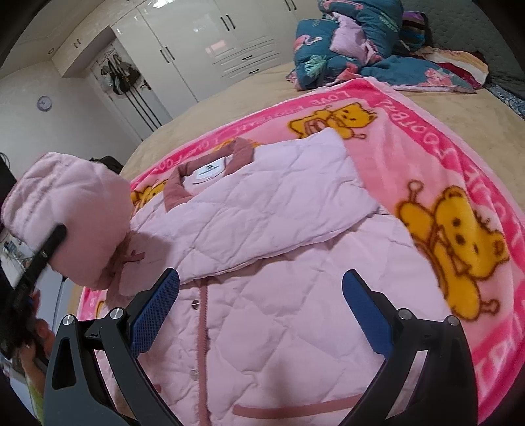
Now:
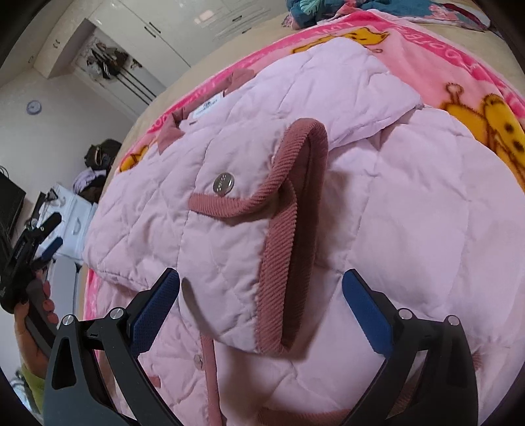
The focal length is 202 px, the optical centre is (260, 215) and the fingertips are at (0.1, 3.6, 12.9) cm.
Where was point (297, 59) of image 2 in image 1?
[288, 153]
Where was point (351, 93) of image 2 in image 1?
[319, 206]
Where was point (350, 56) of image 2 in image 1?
[329, 162]
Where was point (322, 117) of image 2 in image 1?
[293, 225]
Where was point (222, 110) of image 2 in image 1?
[223, 192]
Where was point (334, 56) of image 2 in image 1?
[316, 158]
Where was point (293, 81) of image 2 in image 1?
[280, 182]
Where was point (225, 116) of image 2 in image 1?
[224, 198]
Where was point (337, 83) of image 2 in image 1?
[311, 193]
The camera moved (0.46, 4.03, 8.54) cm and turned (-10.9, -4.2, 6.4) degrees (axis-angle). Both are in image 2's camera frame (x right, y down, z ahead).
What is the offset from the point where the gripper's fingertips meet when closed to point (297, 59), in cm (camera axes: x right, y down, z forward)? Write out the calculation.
Same point in image 1: (288, 153)
Lens distortion: too large to triangulate
Depth by eye ≈ 20.0 cm
Right of the camera ≈ 4.7 cm
Down from the camera ≈ -20.1 cm
Offset = (right, down, depth) - fingertips = (4.7, -20.1, 20.0) - (0.1, 3.6, 12.9) = (4.6, -23.7, 7.1) cm
Between the fingers? no
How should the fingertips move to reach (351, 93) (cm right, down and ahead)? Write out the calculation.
Same point in image 1: (319, 206)
Lens distortion: too large to triangulate
Depth by eye ≈ 13.7 cm
Right of the camera ≈ 7.8 cm
Down from the camera ≈ -10.5 cm
Offset = (right, down, depth) - fingertips = (7.8, -10.5, 13.7) - (0.1, 3.6, 12.9) = (7.7, -14.1, 0.8) cm
Between the fingers? no
